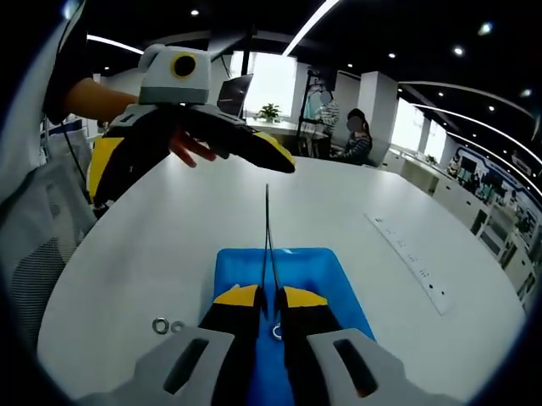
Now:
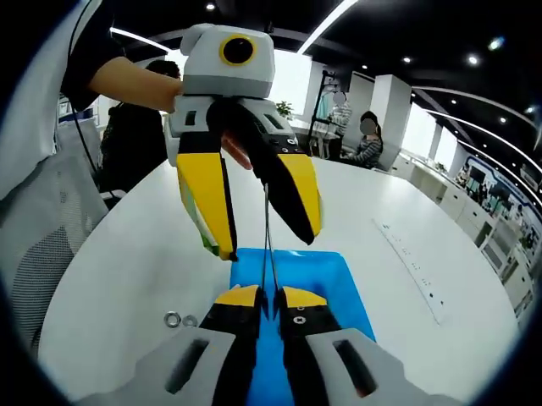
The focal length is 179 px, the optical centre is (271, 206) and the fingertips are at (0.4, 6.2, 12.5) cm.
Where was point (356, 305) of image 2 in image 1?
[351, 302]
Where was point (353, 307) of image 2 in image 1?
[348, 304]
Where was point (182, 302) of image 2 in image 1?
[170, 308]
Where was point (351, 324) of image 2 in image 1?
[348, 322]
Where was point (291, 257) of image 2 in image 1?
[283, 255]
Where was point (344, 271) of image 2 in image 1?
[335, 267]
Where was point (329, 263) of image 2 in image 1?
[319, 259]
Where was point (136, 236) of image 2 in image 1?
[125, 242]
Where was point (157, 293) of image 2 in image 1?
[146, 298]
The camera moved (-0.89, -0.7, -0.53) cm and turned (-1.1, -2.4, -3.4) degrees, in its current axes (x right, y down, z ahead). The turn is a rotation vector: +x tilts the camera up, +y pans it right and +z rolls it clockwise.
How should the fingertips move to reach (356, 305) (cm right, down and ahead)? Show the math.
In image 1: (351, 302)
Lens distortion: too large to triangulate
Depth ~ 13.8 cm
Right of the camera ~ 8.1 cm
Down from the camera ~ 9.5 cm
Offset = (right, down, depth) - fingertips = (8.1, 9.5, 13.8) - (0.4, 6.2, 12.5) = (7.7, 3.3, 1.3) cm
Is that point where the fingertips would close? no
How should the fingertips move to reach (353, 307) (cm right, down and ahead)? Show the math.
In image 1: (348, 304)
Lens distortion: too large to triangulate
Depth ~ 14.1 cm
Right of the camera ~ 7.9 cm
Down from the camera ~ 9.8 cm
Offset = (right, down, depth) - fingertips = (7.9, 9.8, 14.1) - (0.4, 6.2, 12.5) = (7.5, 3.6, 1.6) cm
Is that point where the fingertips would close? no
